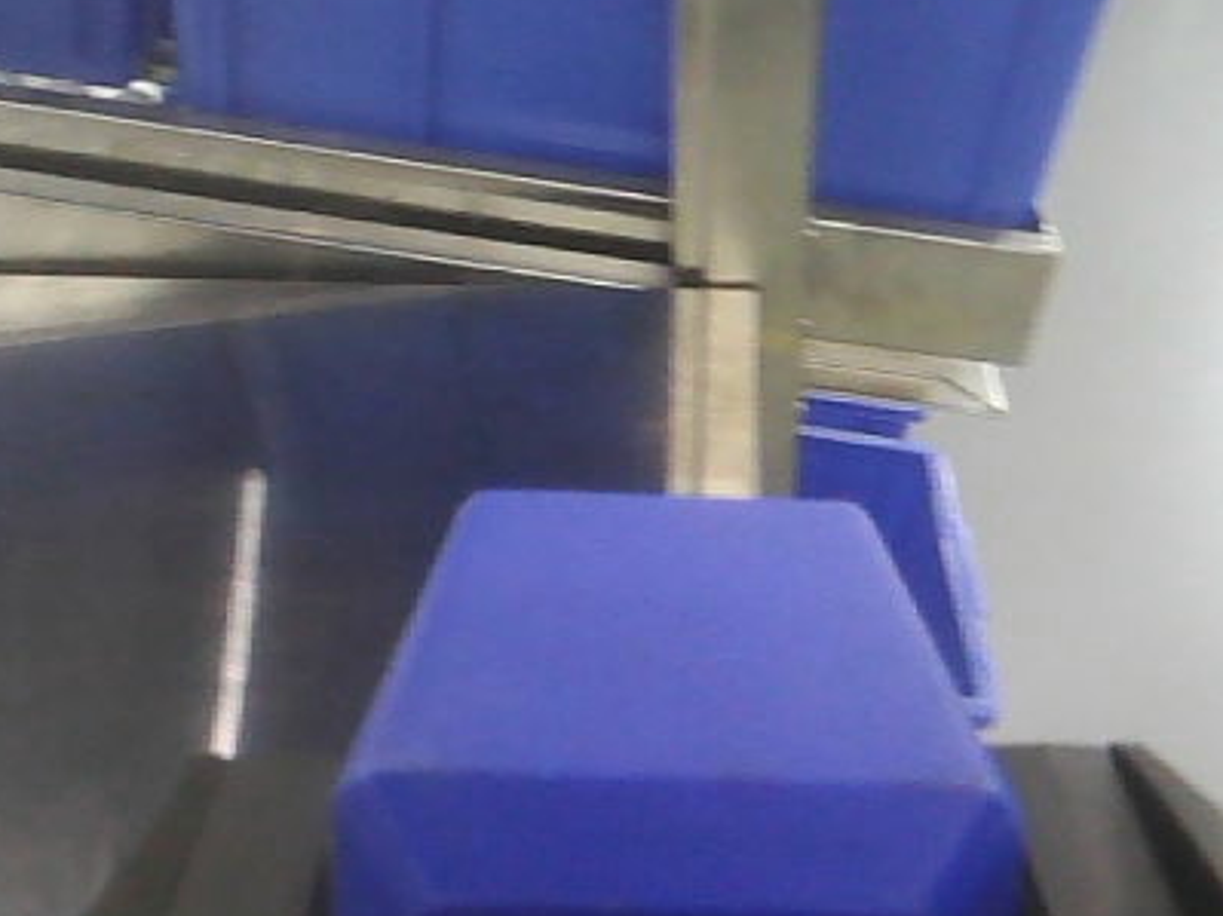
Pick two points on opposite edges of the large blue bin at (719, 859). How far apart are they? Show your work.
Physical span: about 4.3 cm
Endpoints: (335, 859), (1019, 859)
Span in the image = 1019 - 335 = 684 px
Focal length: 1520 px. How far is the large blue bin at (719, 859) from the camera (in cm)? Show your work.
Depth = focal length * physical span / span in the image = 1520 * 4.3 / 684 = 9.6 cm
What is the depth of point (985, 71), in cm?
74.2
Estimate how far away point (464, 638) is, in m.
0.112
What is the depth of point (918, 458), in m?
1.289
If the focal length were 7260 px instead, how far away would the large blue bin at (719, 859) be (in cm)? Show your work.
Depth = focal length * physical span / span in the image = 7260 * 4.3 / 684 = 45.6 cm
